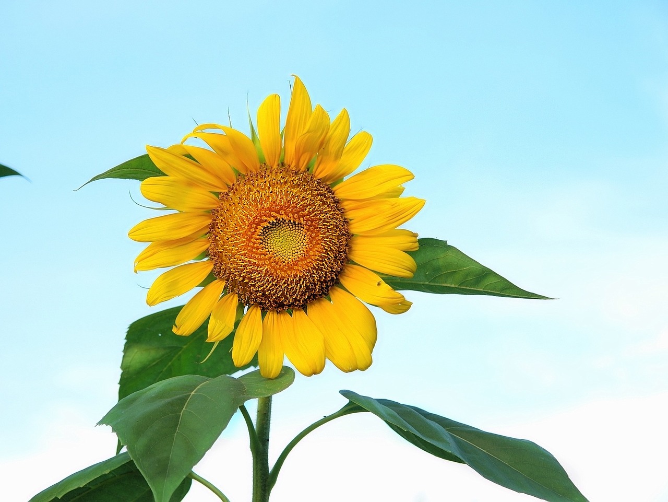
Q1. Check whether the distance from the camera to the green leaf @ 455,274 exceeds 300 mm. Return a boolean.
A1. True

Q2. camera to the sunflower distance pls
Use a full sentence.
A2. The estimated depth of the sunflower from the camera is 622 mm.

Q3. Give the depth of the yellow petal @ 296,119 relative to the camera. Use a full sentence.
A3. From the lens, the yellow petal @ 296,119 is about 604 mm away.

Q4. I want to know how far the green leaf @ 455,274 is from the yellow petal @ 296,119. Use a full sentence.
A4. The straight-line distance between the green leaf @ 455,274 and the yellow petal @ 296,119 is 122 mm.

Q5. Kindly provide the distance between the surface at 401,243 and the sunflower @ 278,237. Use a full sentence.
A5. The straight-line distance between the surface at 401,243 and the sunflower @ 278,237 is 70 mm.

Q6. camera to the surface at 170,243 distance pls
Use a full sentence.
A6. The picture puts the surface at 170,243 at a depth of 612 mm.

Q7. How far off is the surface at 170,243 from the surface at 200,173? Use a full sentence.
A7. The direct distance between the surface at 200,173 and the surface at 170,243 works out to 42 mm.

